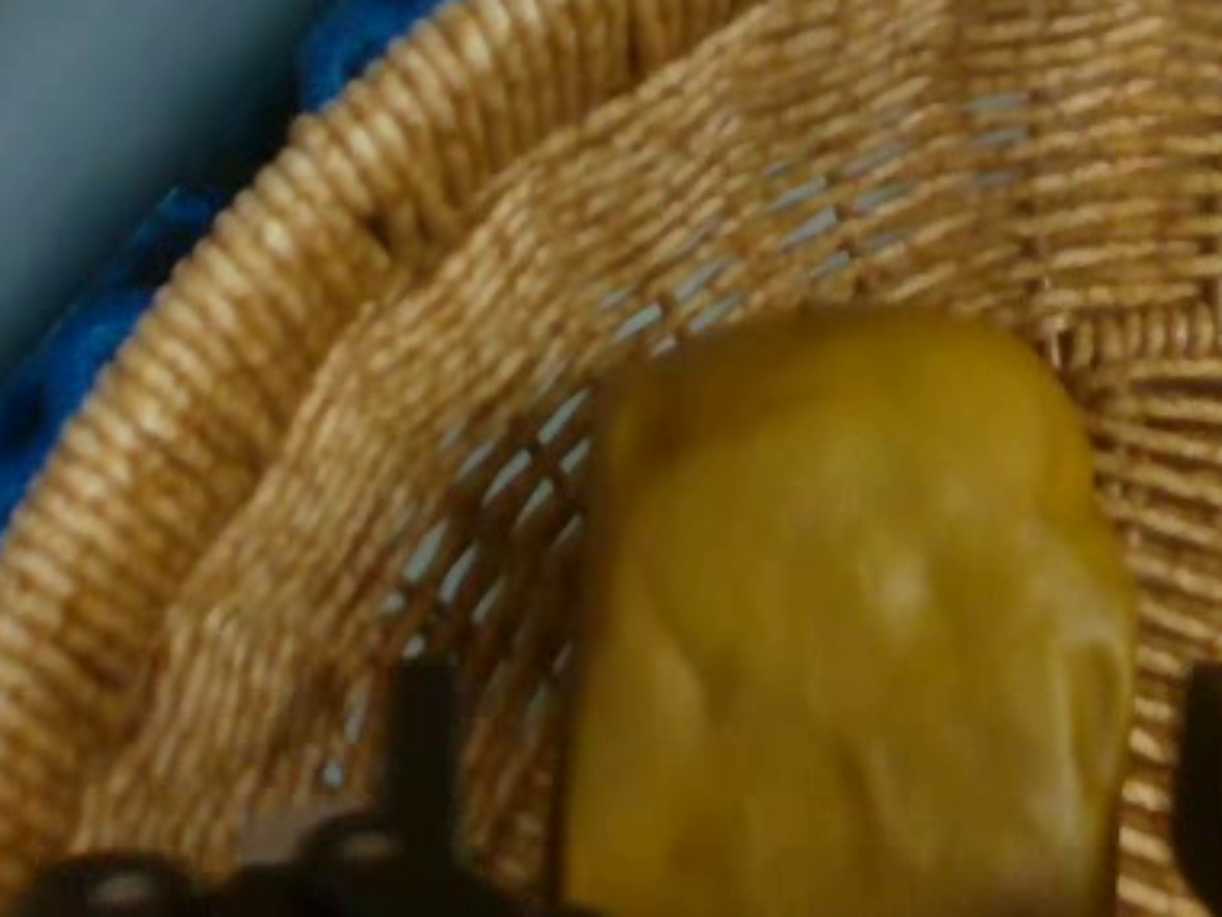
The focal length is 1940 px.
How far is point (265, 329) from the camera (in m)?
0.172
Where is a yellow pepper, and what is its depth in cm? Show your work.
Position in the image: (853, 654)
Endpoints: (578, 652), (1133, 691)
Size in pixels = √((1133 − 578)² + (691 − 652)²) = 556 px
True size ≈ 5.0 cm
Depth = focal length × true size / size in pixels = 1940 × 5.0 / 556 = 17.4 cm
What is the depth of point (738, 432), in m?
0.183
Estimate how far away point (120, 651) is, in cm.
17.4
